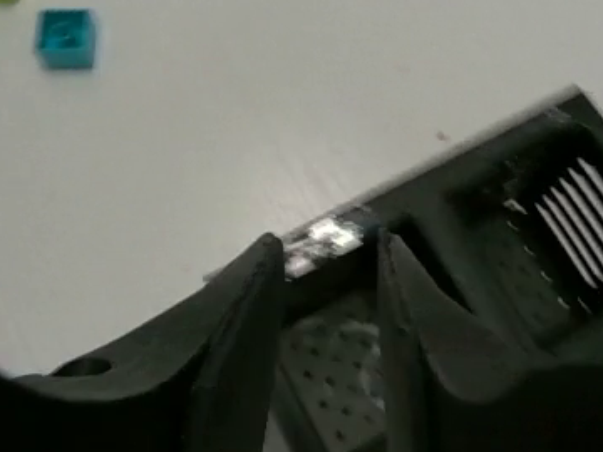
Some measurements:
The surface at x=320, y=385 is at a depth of 36 cm.
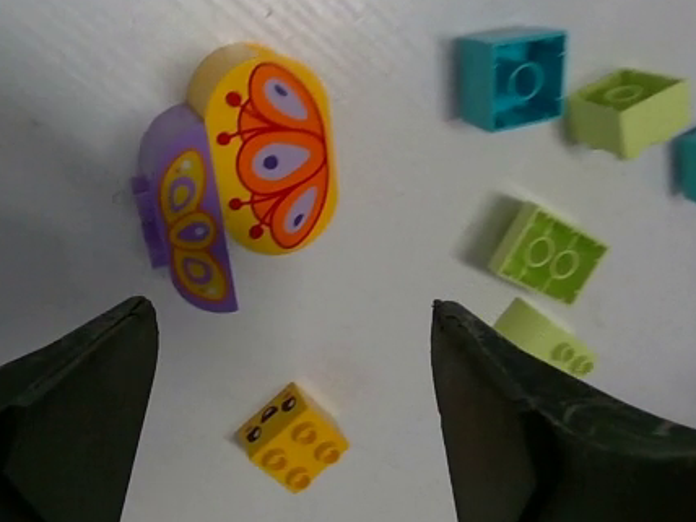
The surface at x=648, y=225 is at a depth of 31 cm.
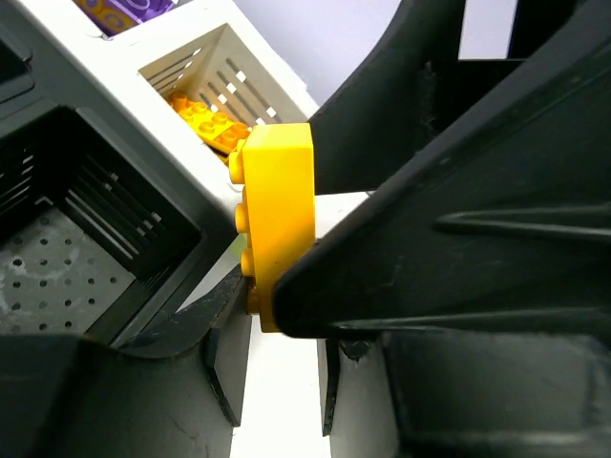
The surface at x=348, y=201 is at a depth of 42 cm.
